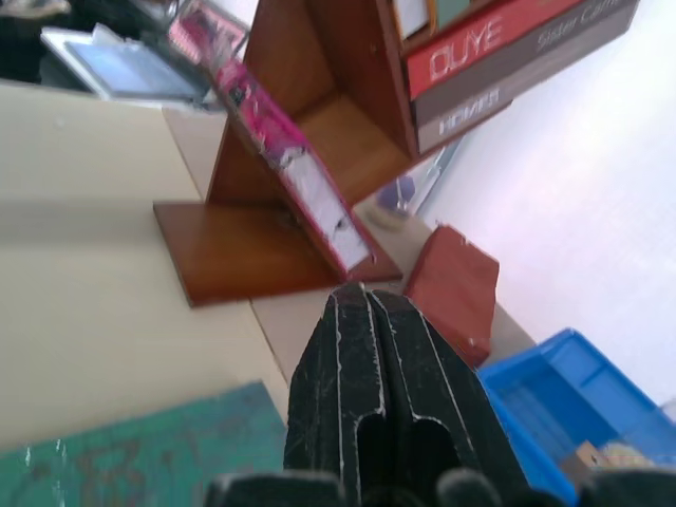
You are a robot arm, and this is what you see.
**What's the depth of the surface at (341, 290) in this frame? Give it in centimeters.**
About 8.4 cm from the camera.

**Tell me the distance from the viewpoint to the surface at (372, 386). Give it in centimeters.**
That's 6.1 cm.

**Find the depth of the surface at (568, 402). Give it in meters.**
Its depth is about 0.517 m.

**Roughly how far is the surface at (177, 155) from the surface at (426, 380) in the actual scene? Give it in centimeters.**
That's roughly 63.2 cm.

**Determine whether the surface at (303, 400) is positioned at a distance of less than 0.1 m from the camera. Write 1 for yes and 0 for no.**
1

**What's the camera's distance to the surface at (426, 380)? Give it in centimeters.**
It's about 6.3 cm away.

